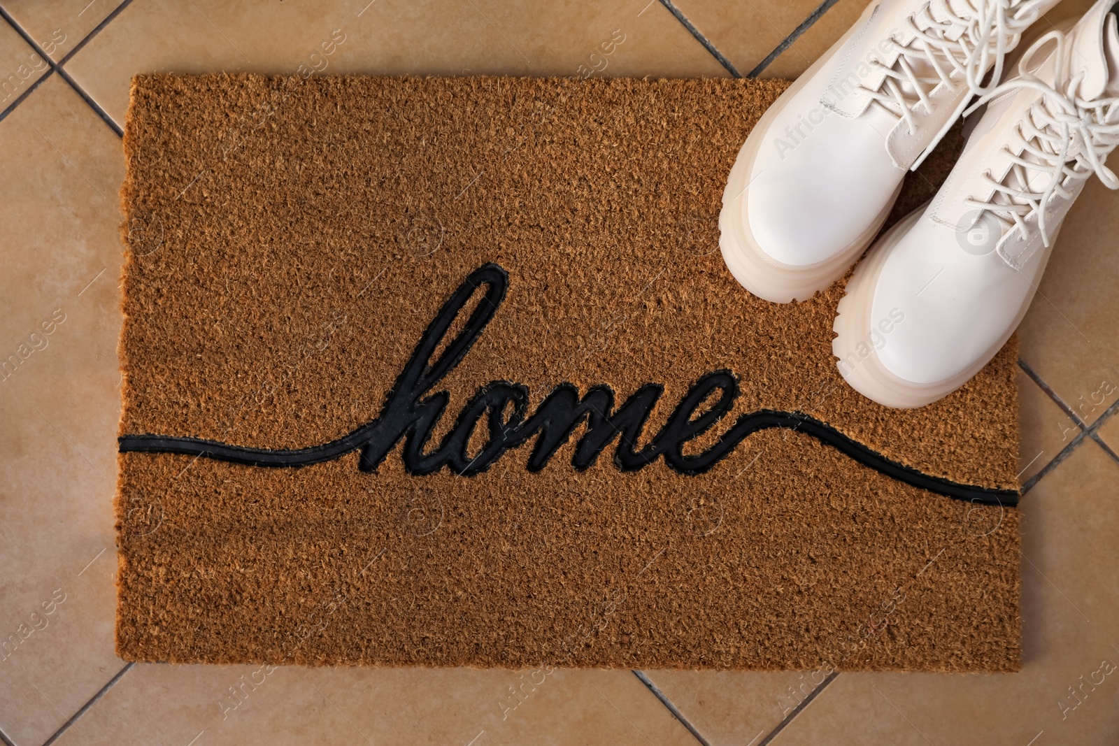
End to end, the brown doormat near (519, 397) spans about 62.0 cm.
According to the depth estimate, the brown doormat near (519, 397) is 57.5 cm from the camera.
